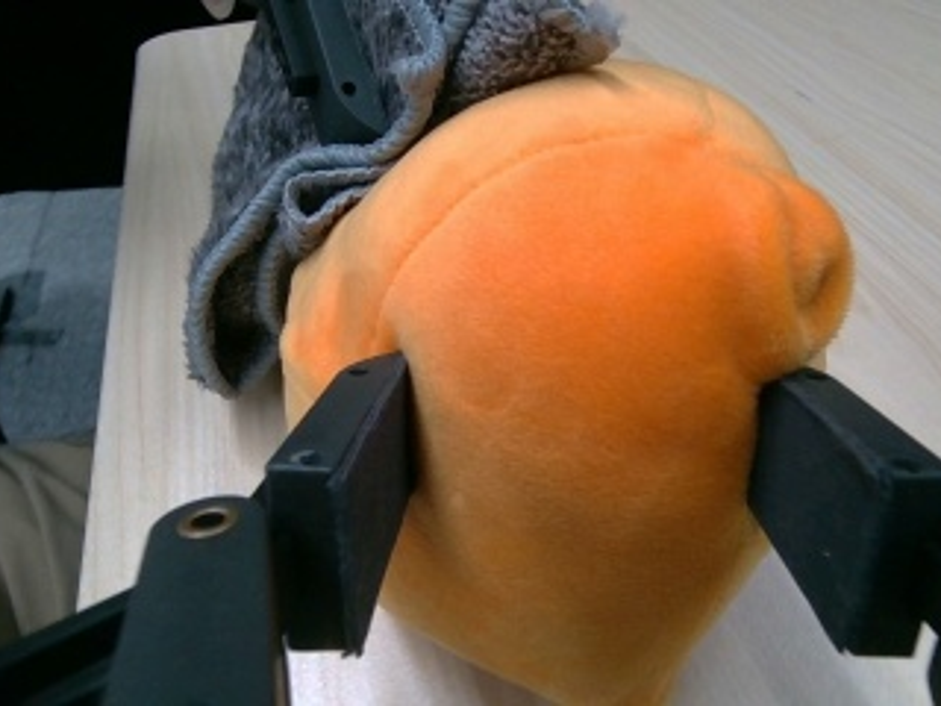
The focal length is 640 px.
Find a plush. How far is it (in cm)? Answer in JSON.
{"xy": [583, 366], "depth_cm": 8.1}
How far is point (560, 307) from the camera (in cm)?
8.0
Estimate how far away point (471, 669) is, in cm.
15.2
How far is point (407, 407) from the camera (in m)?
0.09
